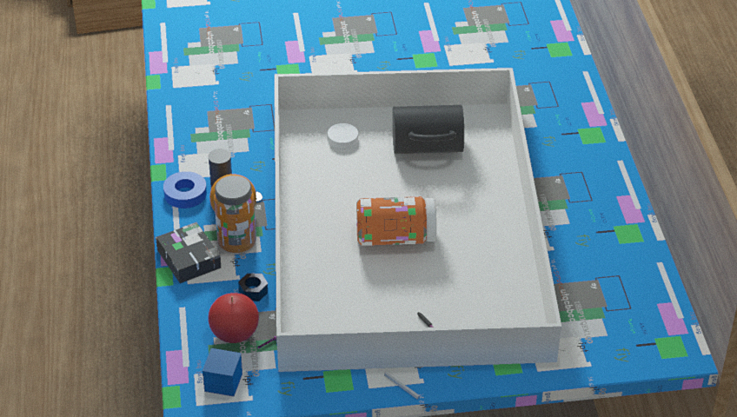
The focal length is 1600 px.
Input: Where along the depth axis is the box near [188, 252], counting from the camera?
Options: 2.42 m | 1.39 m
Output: 2.42 m
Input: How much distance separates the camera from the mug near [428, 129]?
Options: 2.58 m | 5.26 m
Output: 2.58 m
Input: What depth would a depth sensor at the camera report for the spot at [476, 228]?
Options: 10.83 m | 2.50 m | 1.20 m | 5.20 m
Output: 2.50 m
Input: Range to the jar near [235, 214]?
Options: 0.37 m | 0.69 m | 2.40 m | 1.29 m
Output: 2.40 m
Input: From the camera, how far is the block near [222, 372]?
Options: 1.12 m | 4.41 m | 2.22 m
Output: 2.22 m
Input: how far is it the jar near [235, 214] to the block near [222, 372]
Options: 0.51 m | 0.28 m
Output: 0.28 m
